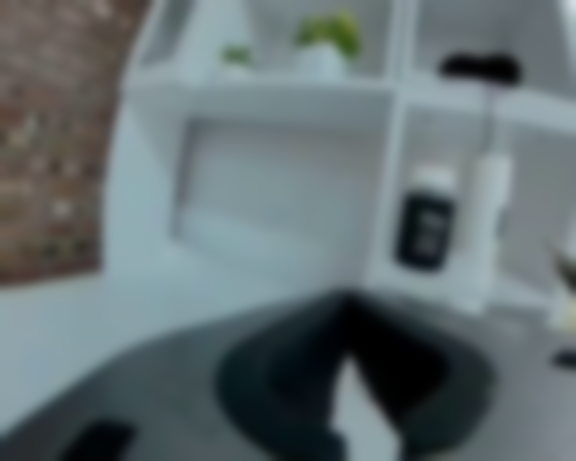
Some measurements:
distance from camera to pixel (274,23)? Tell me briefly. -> Close to 498 mm.
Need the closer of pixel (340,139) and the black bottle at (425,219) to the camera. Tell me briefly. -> The black bottle at (425,219), I think.
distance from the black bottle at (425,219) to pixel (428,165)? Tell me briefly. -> They're about 268 mm apart.
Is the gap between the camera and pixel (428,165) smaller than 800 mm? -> yes
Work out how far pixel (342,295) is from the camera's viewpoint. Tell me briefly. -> 106 mm or so.
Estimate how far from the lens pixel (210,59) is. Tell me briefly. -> Roughly 405 mm from the viewpoint.
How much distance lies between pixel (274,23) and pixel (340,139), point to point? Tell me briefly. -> Close to 403 mm.
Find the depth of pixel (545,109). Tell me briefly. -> Roughly 144 mm from the viewpoint.
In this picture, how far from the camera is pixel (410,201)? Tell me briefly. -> Maybe 295 mm.
